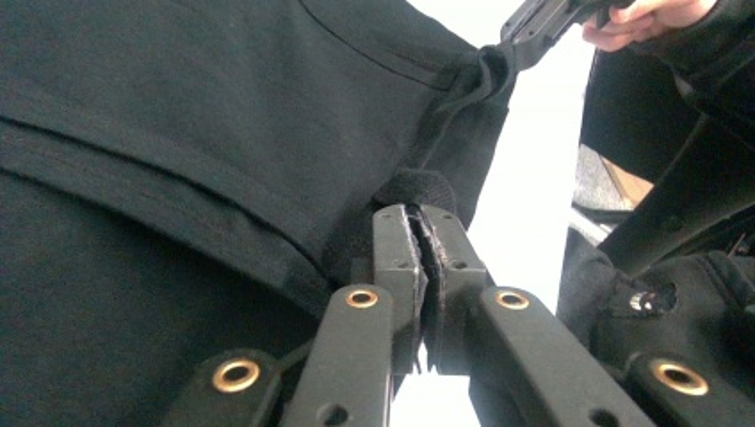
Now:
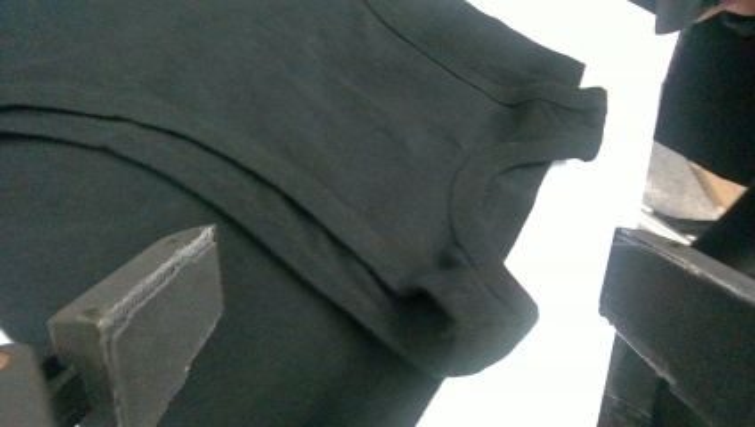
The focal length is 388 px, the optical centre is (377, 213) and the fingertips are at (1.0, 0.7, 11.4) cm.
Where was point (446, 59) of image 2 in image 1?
[379, 51]
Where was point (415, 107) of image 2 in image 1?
[349, 101]
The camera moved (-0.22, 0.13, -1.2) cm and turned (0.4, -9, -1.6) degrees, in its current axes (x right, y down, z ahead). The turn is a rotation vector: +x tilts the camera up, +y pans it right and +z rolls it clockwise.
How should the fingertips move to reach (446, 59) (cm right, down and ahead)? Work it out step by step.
Same point in image 1: (379, 51)
Lens distortion: small
With the camera's turn undone = (379, 51) rotated by (-0.4, 9, 1.6) degrees = (445, 53)
Shift in y = 53 - 59 = -6 px, too small to triangulate
Depth: about 27.5 cm
Right of the camera = (x - centre x) * depth / focal length = (446 - 377) * 27.5 / 388 = 4.9 cm
Down from the camera = (y - centre y) * depth / focal length = (59 - 213) * 27.5 / 388 = -10.9 cm
From the fingertips = (right, down, depth) - fingertips = (4.9, -10.9, 27.5) - (1.0, 0.7, 11.4) = (3.9, -11.6, 16.1) cm
Would the fingertips close on that exact spot? no
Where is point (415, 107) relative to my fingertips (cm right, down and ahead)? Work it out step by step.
Same point in image 1: (349, 101)
Lens distortion: small
With the camera's turn undone = (349, 101) rotated by (-0.4, 9, 1.6) degrees = (413, 104)
Shift in y = 104 - 107 = -3 px, too small to triangulate
Depth: about 23.8 cm
Right of the camera = (x - centre x) * depth / focal length = (415 - 377) * 23.8 / 388 = 2.3 cm
Down from the camera = (y - centre y) * depth / focal length = (107 - 213) * 23.8 / 388 = -6.5 cm
From the fingertips = (right, down, depth) - fingertips = (2.3, -6.5, 23.8) - (1.0, 0.7, 11.4) = (1.3, -7.2, 12.4) cm
Would the fingertips close on that exact spot? no
